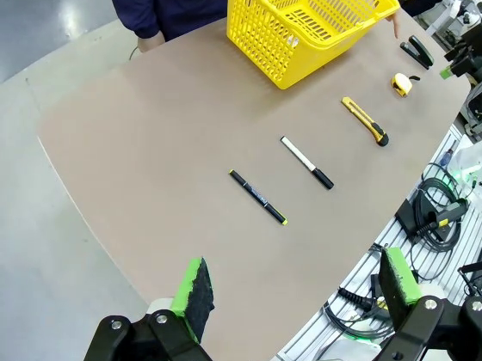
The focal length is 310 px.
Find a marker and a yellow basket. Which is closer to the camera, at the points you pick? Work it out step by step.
Marker: pixel (318, 174), depth ≈ 59.4 cm
Yellow basket: pixel (301, 8), depth ≈ 78.2 cm
Depths: 59.4 < 78.2
Closer: marker
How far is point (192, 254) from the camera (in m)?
0.47
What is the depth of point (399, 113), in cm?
75.4
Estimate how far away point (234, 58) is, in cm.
64.8
